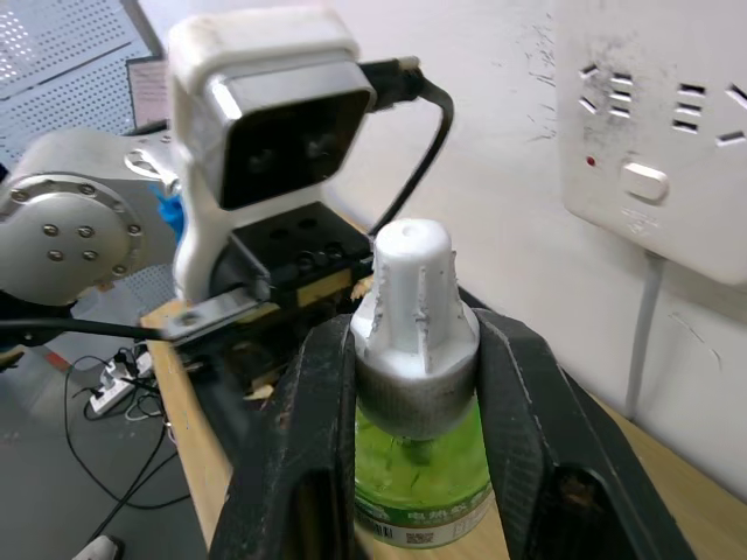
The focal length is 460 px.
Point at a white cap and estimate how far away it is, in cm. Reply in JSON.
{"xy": [413, 327], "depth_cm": 8.2}
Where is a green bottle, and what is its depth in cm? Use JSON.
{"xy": [424, 490], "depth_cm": 9.8}
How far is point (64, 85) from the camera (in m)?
1.048
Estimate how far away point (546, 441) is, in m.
0.061
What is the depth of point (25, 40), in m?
0.988
